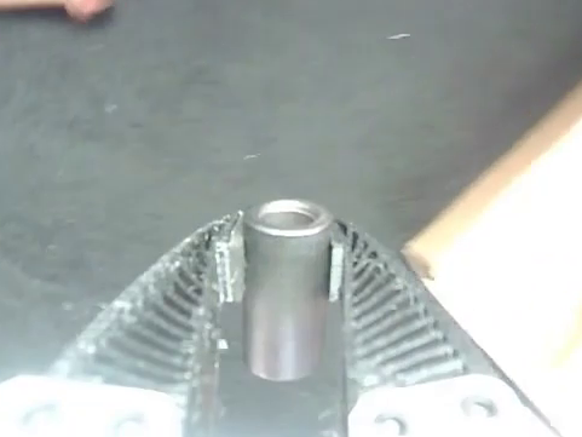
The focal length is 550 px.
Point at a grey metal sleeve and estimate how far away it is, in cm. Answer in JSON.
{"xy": [283, 300], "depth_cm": 12.3}
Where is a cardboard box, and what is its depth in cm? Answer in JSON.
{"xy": [541, 168], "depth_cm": 20.3}
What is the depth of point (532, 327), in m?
0.207
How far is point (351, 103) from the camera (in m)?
0.213
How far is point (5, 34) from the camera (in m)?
0.208
